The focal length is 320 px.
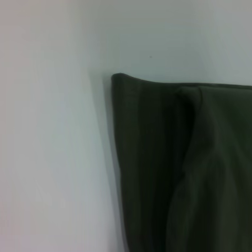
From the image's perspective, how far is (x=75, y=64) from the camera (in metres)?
0.22

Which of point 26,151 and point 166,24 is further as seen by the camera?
point 166,24

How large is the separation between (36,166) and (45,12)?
0.10 metres

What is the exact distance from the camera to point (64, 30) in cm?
22.3

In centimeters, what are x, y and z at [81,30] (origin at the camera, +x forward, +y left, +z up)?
(23.0, 3.2, 6.8)

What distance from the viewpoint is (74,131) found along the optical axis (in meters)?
0.20

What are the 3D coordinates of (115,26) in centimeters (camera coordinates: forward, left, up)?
(24.5, 0.8, 7.6)

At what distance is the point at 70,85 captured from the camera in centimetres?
21.2

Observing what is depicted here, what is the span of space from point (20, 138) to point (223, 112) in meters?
0.16

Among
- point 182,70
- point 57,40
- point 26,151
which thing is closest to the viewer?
point 26,151

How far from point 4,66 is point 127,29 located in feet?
0.33

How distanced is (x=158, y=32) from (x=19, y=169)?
0.513 feet

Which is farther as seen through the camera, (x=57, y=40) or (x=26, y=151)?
(x=57, y=40)

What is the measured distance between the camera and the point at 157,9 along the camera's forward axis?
0.875 ft

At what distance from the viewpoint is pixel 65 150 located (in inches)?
7.80

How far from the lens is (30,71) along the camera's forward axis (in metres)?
0.20

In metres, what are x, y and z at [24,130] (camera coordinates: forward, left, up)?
(0.189, 0.060, -0.003)

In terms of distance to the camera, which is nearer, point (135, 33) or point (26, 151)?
point (26, 151)

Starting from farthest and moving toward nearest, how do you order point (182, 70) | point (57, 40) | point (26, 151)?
point (182, 70)
point (57, 40)
point (26, 151)

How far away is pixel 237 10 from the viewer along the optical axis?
320mm

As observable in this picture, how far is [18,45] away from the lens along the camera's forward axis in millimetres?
206

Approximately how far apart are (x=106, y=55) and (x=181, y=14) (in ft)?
0.29

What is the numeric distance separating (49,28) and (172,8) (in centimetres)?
11.4
